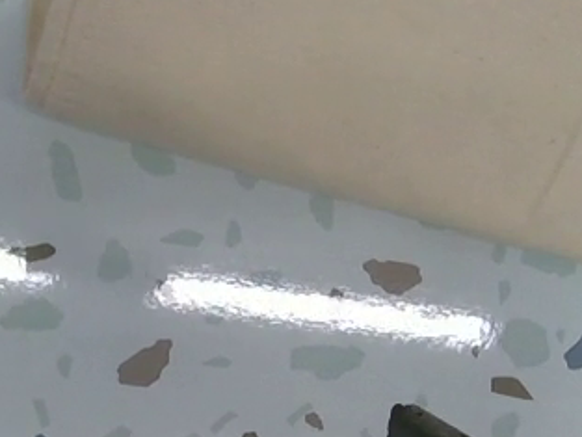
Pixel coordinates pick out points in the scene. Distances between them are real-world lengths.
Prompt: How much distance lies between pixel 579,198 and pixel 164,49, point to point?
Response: about 14.5 cm

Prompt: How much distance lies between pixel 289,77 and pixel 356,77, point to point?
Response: about 2.1 cm

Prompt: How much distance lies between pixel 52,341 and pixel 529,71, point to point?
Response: about 17.6 cm

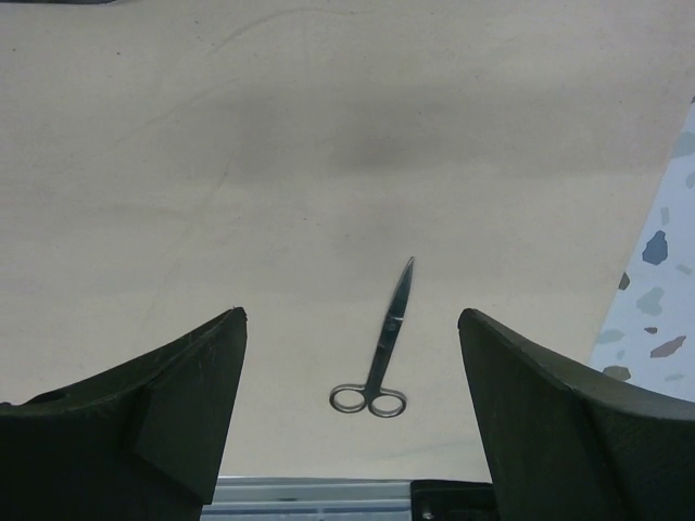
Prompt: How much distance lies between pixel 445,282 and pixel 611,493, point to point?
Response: about 16.9 cm

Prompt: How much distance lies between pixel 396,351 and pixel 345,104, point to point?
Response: about 15.0 cm

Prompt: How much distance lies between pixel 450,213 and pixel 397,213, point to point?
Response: about 2.5 cm

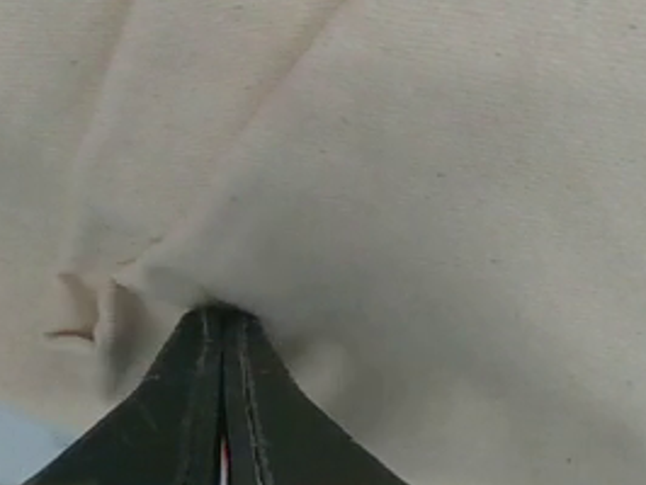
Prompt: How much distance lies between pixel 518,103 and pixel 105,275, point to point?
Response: about 6.6 cm

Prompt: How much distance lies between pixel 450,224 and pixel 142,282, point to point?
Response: about 4.7 cm

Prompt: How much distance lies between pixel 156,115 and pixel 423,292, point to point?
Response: about 4.5 cm

